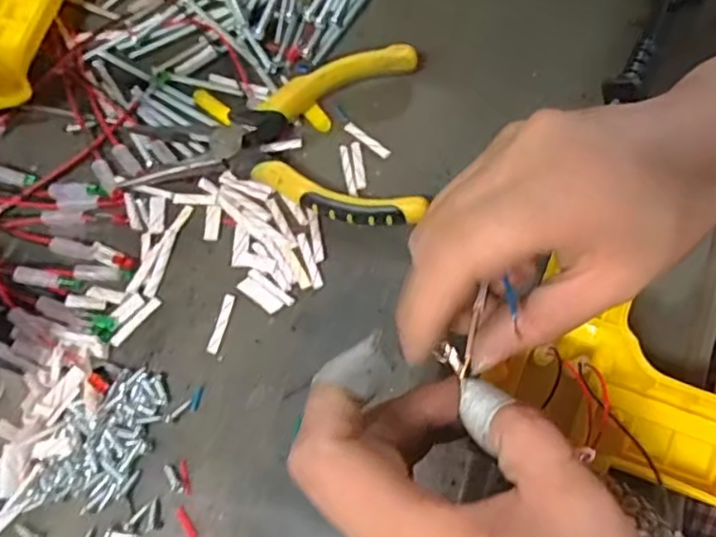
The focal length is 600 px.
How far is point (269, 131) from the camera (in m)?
0.288
